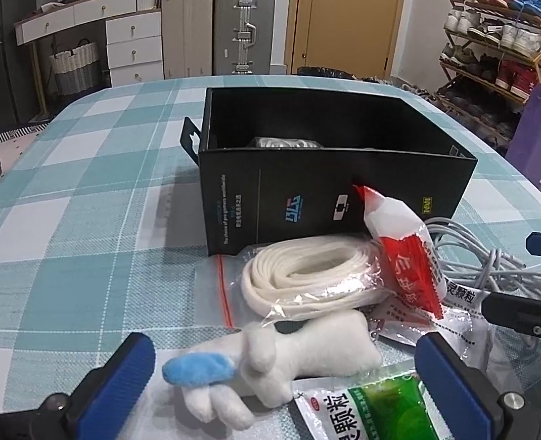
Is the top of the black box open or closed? It is open.
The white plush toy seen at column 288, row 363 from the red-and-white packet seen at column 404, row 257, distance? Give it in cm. 7.1 centimeters
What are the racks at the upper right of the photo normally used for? They are used for storing shoes.
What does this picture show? A gripper is over a checked tabletop holding a black box, a white soft toy, a coiled cord in a clear bag, a grey cable and some small packets, with a room behind.
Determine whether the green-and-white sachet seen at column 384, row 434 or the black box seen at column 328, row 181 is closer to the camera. the green-and-white sachet
